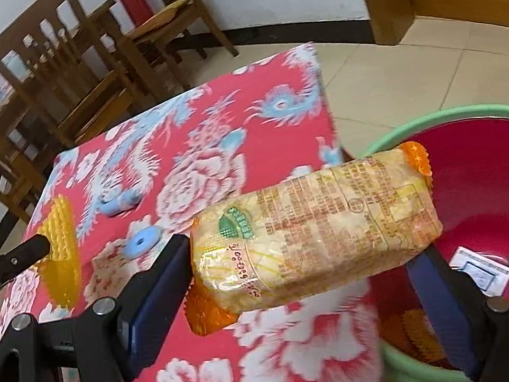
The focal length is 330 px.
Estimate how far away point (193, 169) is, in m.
0.34
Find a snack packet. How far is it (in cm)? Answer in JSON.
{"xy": [315, 233], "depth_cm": 10.2}
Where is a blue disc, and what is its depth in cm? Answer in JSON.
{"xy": [147, 237], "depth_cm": 28.7}
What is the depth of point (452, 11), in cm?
128.4
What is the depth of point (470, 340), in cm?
6.1
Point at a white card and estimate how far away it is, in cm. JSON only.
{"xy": [491, 276], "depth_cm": 36.2}
